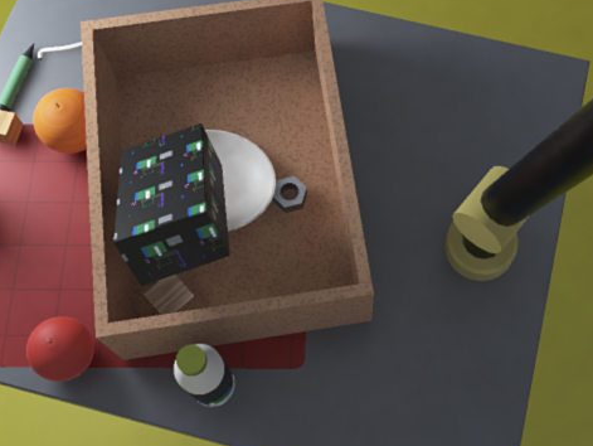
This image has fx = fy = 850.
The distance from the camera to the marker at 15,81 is 46.0 in.
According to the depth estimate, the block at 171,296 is 40.2 in from the camera.
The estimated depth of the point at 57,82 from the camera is 46.6 in.
